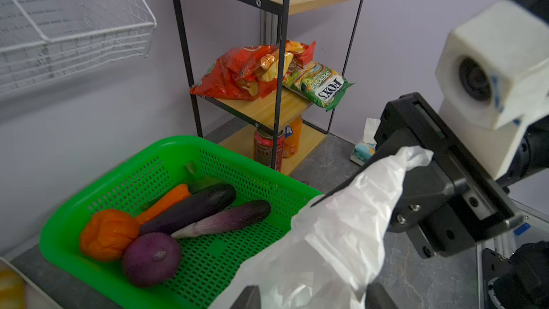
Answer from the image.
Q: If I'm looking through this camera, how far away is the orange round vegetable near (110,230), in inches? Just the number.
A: 12.6
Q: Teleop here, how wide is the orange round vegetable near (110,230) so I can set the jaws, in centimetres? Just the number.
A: 6.1
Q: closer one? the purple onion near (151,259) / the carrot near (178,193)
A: purple onion
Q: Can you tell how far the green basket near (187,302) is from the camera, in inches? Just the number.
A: 13.7
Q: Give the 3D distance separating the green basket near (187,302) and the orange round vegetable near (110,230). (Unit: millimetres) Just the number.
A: 147
